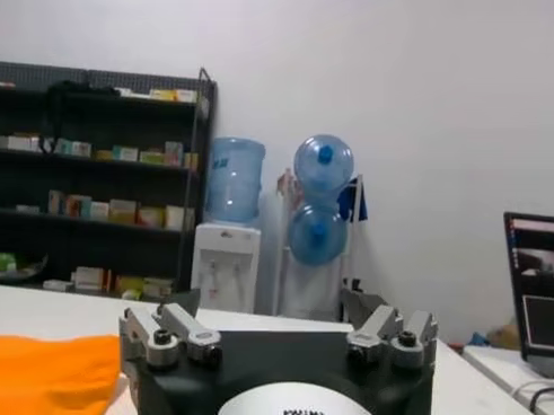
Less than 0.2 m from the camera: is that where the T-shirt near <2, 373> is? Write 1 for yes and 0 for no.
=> 0
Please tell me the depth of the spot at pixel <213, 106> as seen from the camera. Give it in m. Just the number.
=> 2.03
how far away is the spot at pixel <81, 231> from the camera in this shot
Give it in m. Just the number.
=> 2.01
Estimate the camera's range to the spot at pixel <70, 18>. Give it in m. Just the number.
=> 2.02
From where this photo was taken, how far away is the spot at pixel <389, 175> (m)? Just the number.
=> 2.04
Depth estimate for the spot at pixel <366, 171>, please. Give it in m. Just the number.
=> 2.04
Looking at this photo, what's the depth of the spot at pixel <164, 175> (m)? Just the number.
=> 2.04
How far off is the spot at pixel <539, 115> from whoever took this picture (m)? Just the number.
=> 2.05
